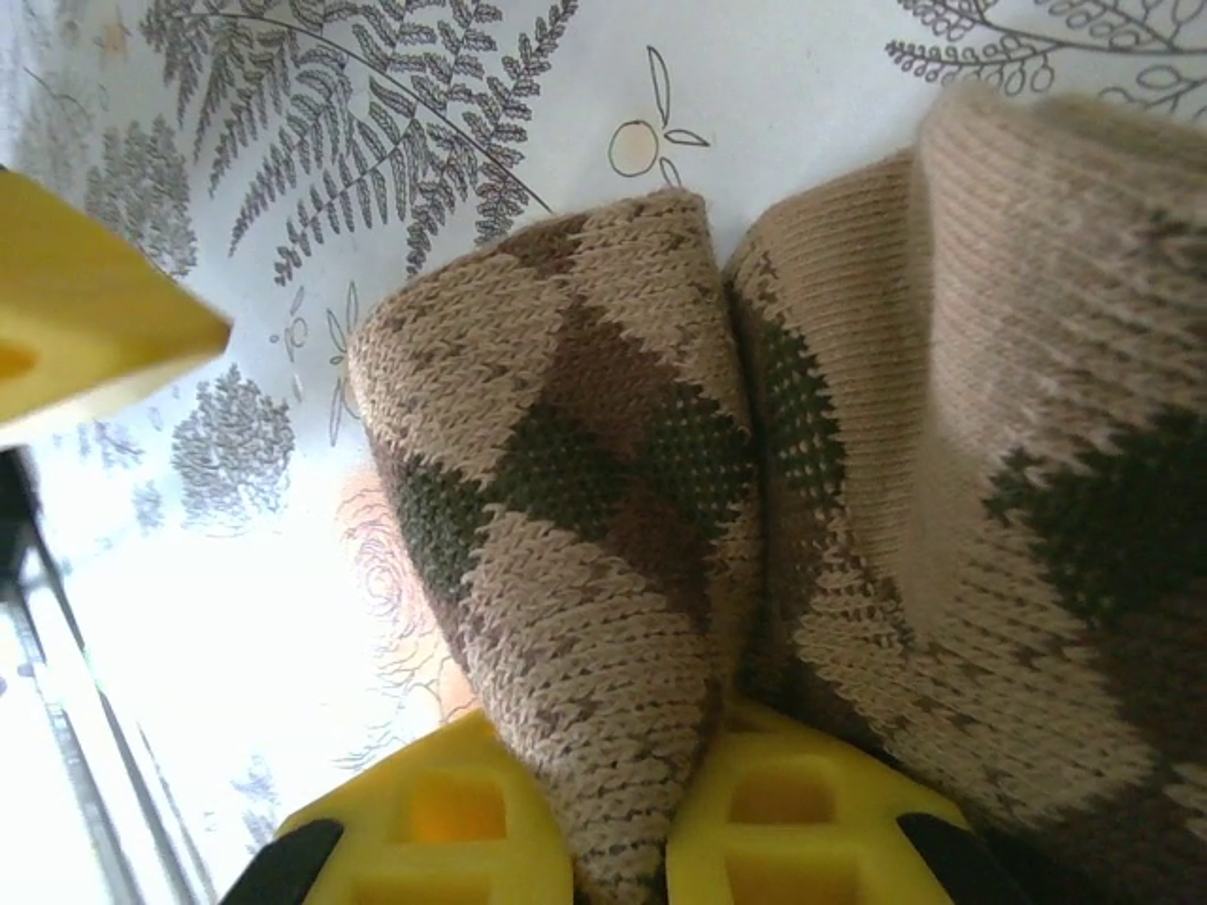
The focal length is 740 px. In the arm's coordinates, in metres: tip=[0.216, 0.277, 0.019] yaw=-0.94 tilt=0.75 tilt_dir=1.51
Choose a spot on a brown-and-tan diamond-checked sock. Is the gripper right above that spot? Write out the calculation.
Brown-and-tan diamond-checked sock: pixel (974, 315)
Going straight down, the gripper lands at: (666, 706)
Error right in the image ≈ 0.044 m
Error up in the image ≈ 0.045 m
Image right, in the arm's axes = (cos(yaw), sin(yaw)) = (cos(-0.94), sin(-0.94)) = (0.590, -0.808)
Image up, in the arm's axes = (-sin(yaw), cos(yaw)) = (0.808, 0.590)
Move = error right · image right + error up · image up = 0.044 · (0.590, -0.808) + 0.045 · (0.808, 0.590) = (0.062, -0.009) m
Goal = tip + move = (0.216, 0.277) + (0.062, -0.009) = (0.278, 0.268) m
Length of the move = √(0.062² + (-0.009)²) = 0.063 m
Lined up (within 0.02 m)? 0.063 ≥ 0.02, so no
